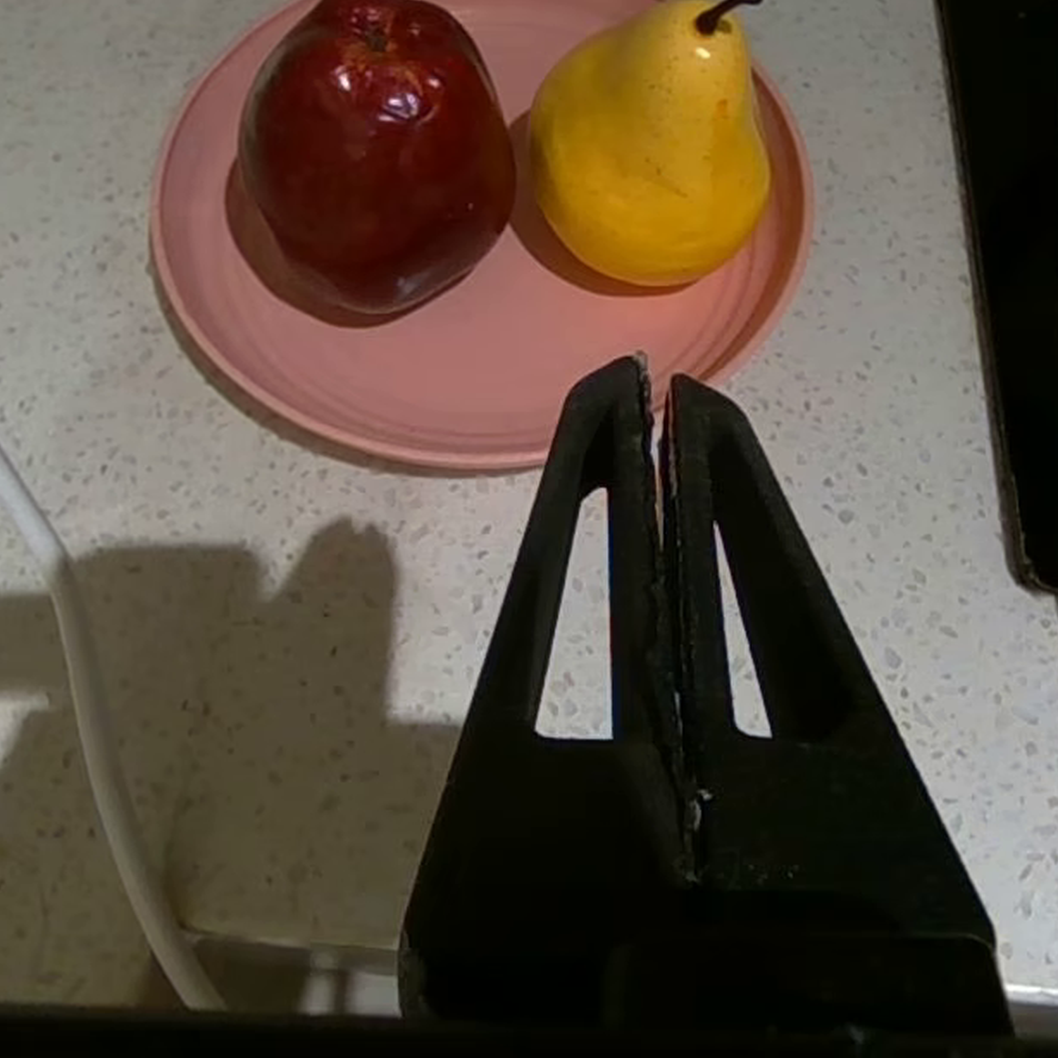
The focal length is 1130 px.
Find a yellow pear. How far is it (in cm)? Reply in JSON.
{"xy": [648, 143], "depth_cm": 29.3}
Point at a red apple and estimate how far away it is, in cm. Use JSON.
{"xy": [373, 143], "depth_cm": 27.4}
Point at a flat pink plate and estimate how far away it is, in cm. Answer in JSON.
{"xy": [460, 385], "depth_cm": 32.6}
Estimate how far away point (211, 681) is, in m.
0.29
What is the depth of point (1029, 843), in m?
0.28
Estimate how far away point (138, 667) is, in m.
0.29
